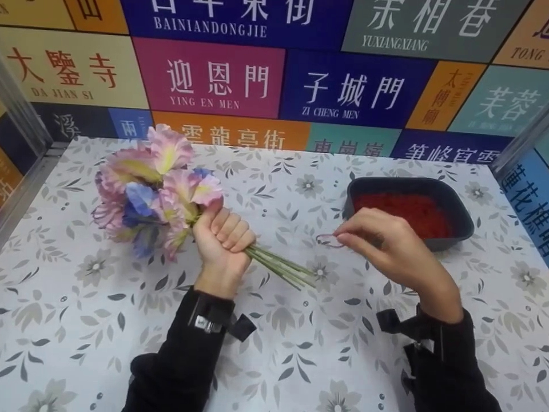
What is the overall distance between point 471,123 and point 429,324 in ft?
1.82

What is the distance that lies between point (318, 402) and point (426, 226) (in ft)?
1.31

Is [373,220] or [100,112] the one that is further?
[100,112]

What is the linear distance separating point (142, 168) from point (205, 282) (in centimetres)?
18.9

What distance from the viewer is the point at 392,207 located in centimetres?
66.3

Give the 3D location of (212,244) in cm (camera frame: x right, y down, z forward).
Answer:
(-8.6, 5.3, 41.1)

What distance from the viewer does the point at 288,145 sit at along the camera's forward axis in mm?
777

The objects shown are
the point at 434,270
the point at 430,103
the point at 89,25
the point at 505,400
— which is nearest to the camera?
the point at 434,270

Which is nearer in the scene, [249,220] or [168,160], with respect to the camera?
[168,160]

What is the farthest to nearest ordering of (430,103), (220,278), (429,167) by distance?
(429,167) > (430,103) > (220,278)

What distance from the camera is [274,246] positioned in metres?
0.60

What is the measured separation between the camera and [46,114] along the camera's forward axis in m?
0.70

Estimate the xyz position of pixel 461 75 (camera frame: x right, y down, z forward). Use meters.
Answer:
(0.385, -0.269, 0.639)

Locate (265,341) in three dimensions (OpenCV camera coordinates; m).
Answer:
(-0.015, 0.223, 0.492)

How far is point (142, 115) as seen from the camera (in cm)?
71.2

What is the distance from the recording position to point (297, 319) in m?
0.52

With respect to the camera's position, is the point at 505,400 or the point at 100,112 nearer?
the point at 505,400

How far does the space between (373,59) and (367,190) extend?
0.27 meters

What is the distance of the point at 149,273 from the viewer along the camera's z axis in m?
0.55

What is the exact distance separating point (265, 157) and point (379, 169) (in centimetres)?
29.2

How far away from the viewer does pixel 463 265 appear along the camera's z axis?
2.038 feet

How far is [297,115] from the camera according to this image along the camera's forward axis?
0.71m

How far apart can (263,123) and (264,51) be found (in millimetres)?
167
